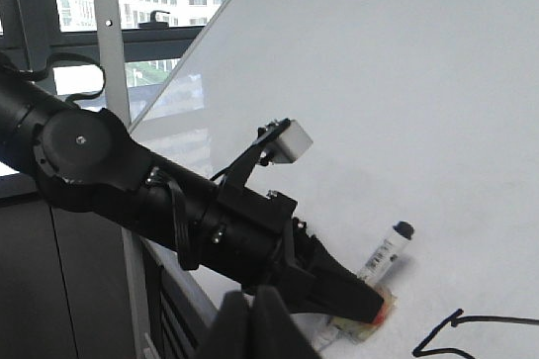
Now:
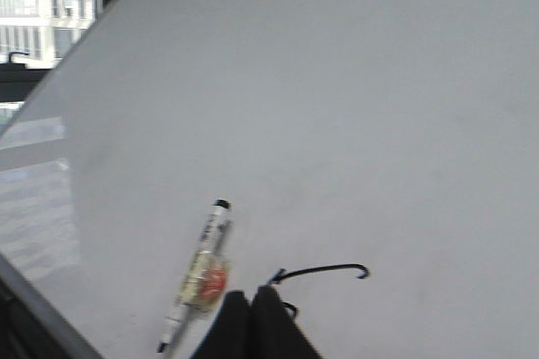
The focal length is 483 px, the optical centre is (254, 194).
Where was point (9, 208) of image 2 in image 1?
hidden
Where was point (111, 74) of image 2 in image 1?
[255, 43]
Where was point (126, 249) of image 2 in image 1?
hidden
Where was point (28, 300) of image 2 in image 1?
[179, 280]
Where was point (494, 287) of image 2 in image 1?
out of view
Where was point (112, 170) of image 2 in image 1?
hidden
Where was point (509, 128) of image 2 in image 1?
out of view
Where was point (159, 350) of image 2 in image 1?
out of view
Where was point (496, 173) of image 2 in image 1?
out of view
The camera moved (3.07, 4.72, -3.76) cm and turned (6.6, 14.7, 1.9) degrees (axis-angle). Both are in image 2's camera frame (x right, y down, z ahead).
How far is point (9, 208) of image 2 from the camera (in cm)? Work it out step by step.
Match in image 1: hidden, so can't triangulate
Depth ≈ 67.2 cm
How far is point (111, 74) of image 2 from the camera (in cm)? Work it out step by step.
Match in image 1: (255, 43)
Lens distortion: small
Without the rotation = (255, 43) rotated by (-6.6, -14.7, -1.9) degrees = (126, 101)
Disparity in y = 101 − 74 = 27 px
Pixels from centre = 101 − 194 = -93 px
Depth = (focal length × move down − pixels from centre × move ahead) / disparity = (483 × 4.72 − (-93) × (-3.76)) / 27 = (2279.76 − 349.68) / 27 = 1930.08 / 27 = 71.5 cm
